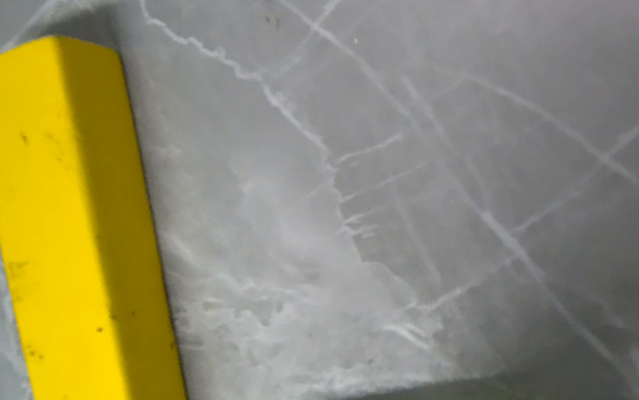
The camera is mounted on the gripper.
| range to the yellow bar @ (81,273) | 11.8 centimeters |
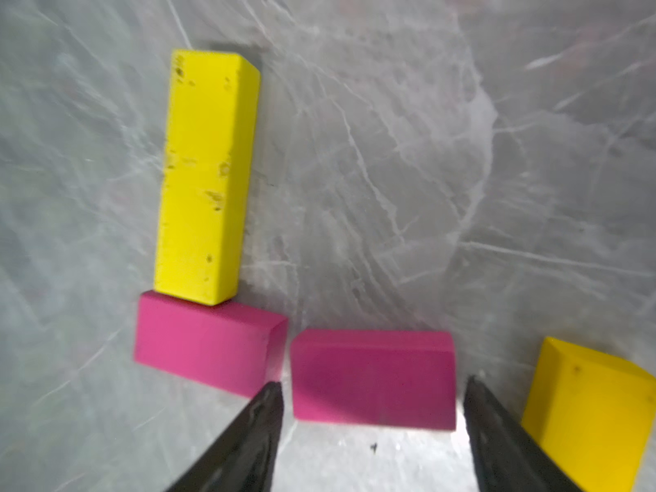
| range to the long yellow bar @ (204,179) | 11.2 centimeters |
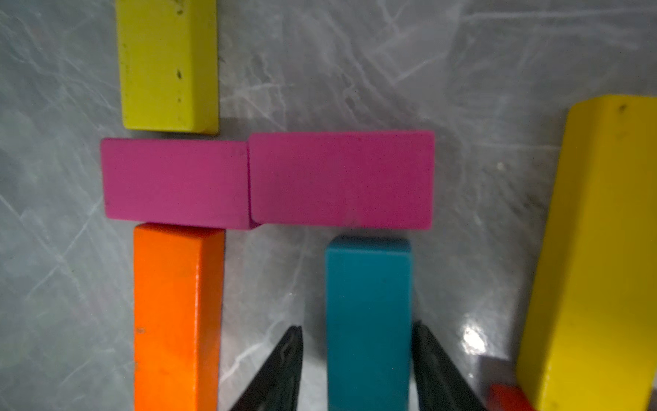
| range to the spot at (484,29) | 7.5 centimeters |
